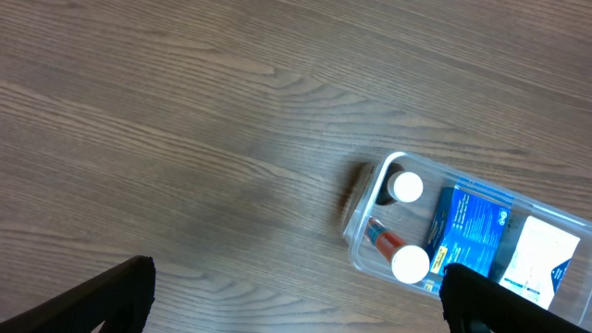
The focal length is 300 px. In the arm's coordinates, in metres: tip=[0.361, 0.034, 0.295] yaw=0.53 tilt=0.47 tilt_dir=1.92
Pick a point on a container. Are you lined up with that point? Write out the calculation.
Container: at (405, 216)
Spot straight below the gripper: (274, 194)
Error right in the image ~ 0.179 m
Error up in the image ~ -0.029 m
Image right, in the arm's axes = (cos(yaw), sin(yaw)) = (cos(0.53), sin(0.53)) = (0.863, 0.506)
Image up, in the arm's axes = (-sin(yaw), cos(yaw)) = (-0.506, 0.863)
Move = error right * image right + error up * image up = 0.179 * (0.863, 0.506) + (-0.029) * (-0.506, 0.863) = (0.169, 0.066) m
New position = tip + move = (0.361, 0.034) + (0.169, 0.066) = (0.530, 0.100) m
Length of the move = sqrt(0.169**2 + 0.066**2) = 0.181 m
Lined up (within 0.02 m)? 0.181 >= 0.02, so no
